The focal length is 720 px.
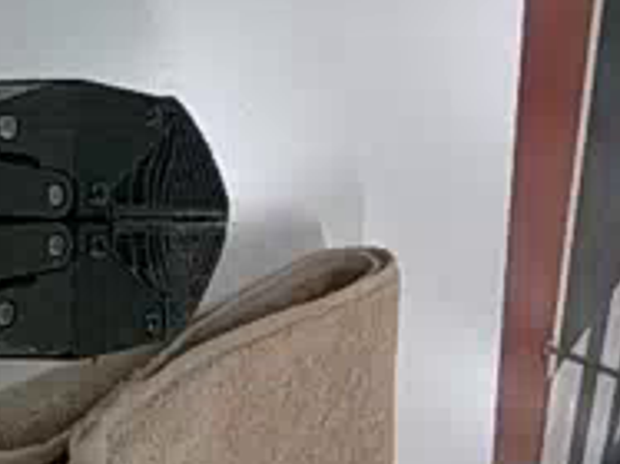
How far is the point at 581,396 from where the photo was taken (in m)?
4.53

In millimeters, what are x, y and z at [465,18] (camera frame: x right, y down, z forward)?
(90, -124, 405)

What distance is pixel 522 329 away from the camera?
3.20 meters

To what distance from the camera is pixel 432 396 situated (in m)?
0.53

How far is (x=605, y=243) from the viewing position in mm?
3937

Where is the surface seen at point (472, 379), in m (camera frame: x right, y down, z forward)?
(0.132, 0.120, 0.573)

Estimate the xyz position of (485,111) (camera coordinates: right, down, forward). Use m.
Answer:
(0.114, -0.079, 0.453)

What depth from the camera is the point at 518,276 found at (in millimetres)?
2978

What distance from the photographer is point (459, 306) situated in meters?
0.51

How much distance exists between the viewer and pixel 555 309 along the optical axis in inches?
137.85

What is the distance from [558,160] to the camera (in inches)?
116.20

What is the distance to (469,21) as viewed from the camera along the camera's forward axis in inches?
16.05
